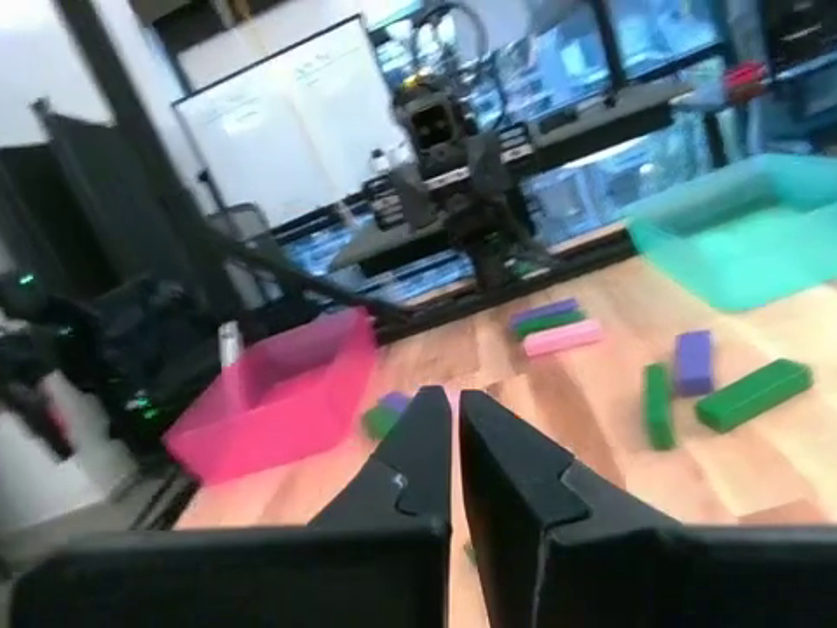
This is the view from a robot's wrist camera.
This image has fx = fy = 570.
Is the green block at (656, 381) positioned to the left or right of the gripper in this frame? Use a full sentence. To grasp the green block at (656, 381), the jaws have to slide right.
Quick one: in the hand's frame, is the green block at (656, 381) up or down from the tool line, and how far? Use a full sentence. The gripper's vertical error to the green block at (656, 381), expressed in its own frame, is 13.4 centimetres down.
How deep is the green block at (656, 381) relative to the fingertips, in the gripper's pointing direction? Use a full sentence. The remaining forward travel before the fingers are even with the green block at (656, 381) is 27.3 centimetres.
